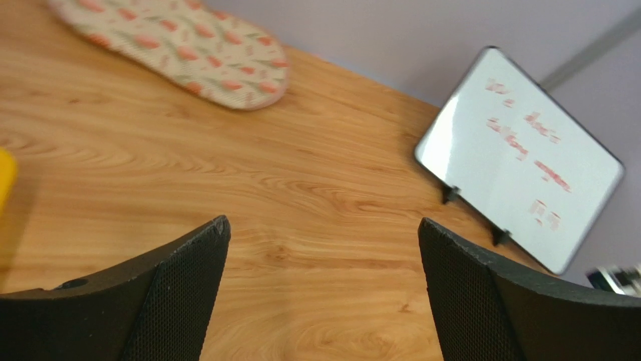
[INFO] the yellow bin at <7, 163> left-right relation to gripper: Left
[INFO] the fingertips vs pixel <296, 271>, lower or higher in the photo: Higher
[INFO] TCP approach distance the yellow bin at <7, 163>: 8.3 cm
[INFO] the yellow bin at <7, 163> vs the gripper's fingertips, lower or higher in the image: Higher
